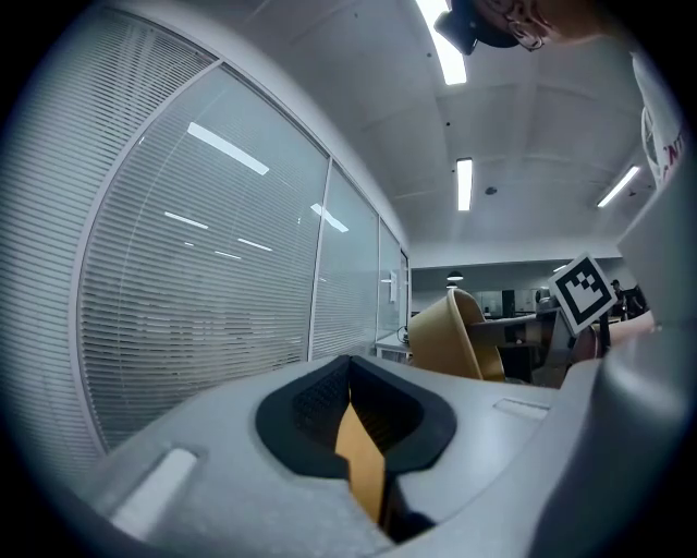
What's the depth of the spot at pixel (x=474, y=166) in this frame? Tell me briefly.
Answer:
The spot at pixel (x=474, y=166) is at a depth of 2.30 m.
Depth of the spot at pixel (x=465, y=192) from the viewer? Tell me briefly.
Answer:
The camera is separated from the spot at pixel (x=465, y=192) by 2.05 m.
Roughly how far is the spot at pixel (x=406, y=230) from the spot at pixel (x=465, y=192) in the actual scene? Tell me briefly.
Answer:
distance from the spot at pixel (x=406, y=230) to the spot at pixel (x=465, y=192) is roughly 1.84 m
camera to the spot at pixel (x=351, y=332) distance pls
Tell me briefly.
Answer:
Seen from the camera, the spot at pixel (x=351, y=332) lies at a depth of 1.44 m.
